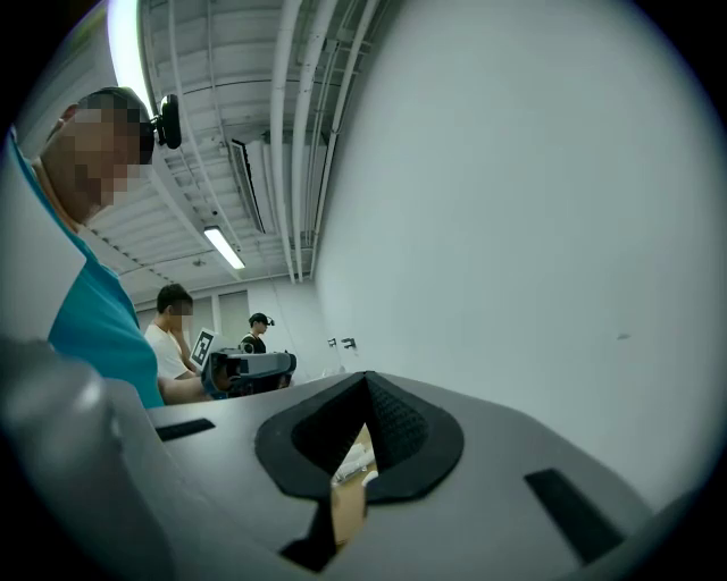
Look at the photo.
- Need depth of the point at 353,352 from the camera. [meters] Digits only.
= 1.76
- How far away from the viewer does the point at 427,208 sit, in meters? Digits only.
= 0.52
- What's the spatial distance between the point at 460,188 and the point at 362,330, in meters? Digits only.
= 1.18
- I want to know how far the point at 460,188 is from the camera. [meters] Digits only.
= 0.39
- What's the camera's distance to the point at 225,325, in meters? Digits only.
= 3.21
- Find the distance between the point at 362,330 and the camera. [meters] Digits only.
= 1.35
